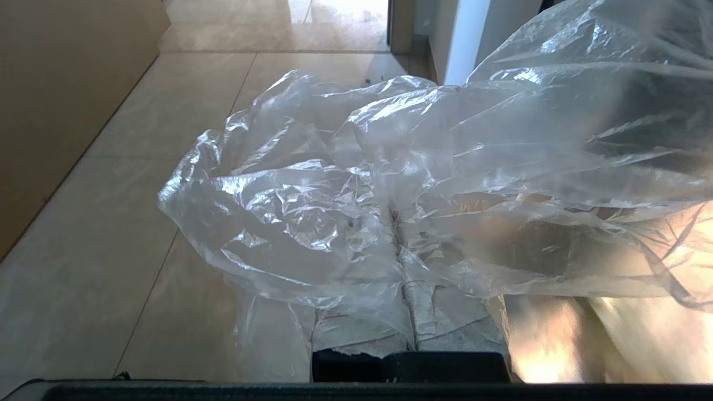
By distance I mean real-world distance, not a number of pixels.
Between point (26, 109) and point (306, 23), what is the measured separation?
3.508 feet

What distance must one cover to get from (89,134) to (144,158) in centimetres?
20.6

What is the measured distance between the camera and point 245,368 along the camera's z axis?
689 mm

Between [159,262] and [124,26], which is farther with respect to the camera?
[124,26]

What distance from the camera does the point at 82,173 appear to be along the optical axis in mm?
1031

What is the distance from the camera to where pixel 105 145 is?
110.7 cm

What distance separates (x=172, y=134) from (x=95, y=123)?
238 mm

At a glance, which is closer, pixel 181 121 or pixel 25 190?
pixel 25 190

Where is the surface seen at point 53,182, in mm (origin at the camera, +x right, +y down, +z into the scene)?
(-830, -52, 975)

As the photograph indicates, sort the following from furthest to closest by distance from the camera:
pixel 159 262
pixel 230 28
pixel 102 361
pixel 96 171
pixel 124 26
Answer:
pixel 230 28, pixel 124 26, pixel 96 171, pixel 159 262, pixel 102 361

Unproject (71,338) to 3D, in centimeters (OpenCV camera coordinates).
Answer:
(-58.6, 28.2, 73.2)

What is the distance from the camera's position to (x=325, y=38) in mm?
1498

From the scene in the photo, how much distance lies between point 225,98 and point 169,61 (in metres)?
0.38

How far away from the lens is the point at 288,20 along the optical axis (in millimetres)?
1611

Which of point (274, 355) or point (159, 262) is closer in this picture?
point (274, 355)

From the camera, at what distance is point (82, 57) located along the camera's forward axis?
1.07 meters

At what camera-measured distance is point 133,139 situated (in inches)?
44.06

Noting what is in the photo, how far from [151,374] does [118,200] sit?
0.51 m

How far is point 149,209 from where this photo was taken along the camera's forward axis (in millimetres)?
942

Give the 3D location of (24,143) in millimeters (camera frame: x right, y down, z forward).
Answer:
(-833, -145, 896)

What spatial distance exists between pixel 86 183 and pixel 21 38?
37.8 cm

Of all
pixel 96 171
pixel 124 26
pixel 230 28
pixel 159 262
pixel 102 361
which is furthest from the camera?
pixel 230 28

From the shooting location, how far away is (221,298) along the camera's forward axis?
0.78 meters
